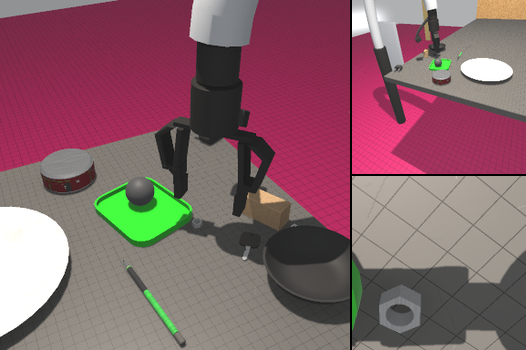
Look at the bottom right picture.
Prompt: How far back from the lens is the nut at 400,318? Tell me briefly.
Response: The nut at 400,318 has a depth from the camera of 14.3 cm.

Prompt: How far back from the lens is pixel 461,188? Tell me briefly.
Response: Pixel 461,188 has a depth from the camera of 12.2 cm.

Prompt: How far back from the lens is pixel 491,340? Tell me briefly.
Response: Pixel 491,340 has a depth from the camera of 15.1 cm.

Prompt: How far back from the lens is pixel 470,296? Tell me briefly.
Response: Pixel 470,296 has a depth from the camera of 14.1 cm.

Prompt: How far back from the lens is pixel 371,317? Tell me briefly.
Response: Pixel 371,317 has a depth from the camera of 14.6 cm.

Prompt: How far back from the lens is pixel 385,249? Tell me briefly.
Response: Pixel 385,249 has a depth from the camera of 13.3 cm.

